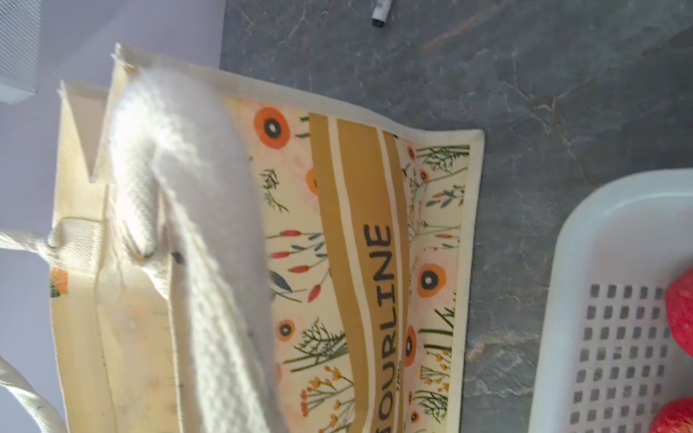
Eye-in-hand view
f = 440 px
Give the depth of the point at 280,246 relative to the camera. 0.238 metres.
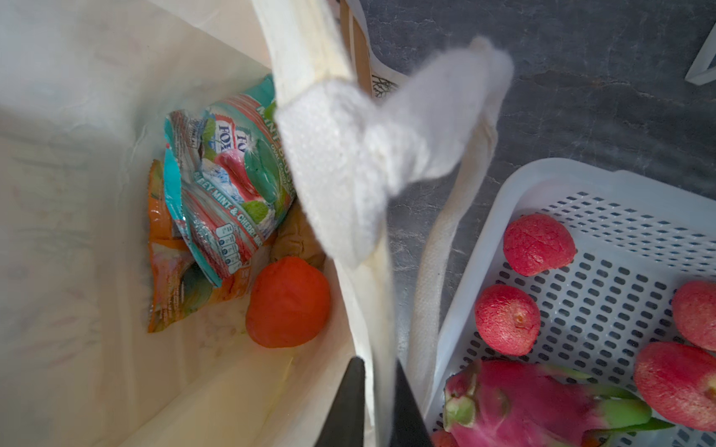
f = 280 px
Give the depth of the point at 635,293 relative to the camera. 0.255 metres.
